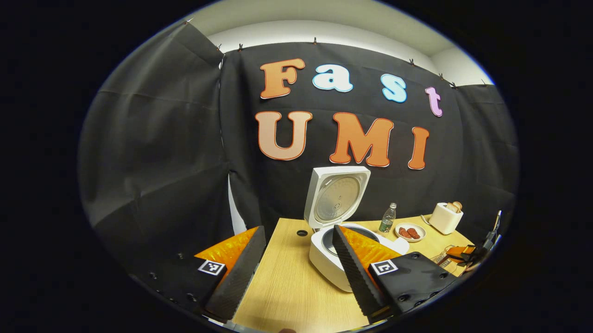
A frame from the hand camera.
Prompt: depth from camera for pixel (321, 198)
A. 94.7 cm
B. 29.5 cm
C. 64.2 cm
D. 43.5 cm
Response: D

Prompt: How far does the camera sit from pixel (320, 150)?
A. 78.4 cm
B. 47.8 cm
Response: A

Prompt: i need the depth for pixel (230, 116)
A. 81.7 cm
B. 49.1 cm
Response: A

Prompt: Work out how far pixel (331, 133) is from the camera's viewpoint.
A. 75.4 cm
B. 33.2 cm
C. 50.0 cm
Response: A

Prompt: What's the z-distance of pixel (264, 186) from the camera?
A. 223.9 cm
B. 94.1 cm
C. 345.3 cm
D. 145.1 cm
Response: B

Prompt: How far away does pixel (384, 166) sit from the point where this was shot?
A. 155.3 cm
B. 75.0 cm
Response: B

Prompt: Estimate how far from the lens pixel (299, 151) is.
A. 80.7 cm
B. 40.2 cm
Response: A

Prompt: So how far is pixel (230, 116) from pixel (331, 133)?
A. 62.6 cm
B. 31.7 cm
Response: A

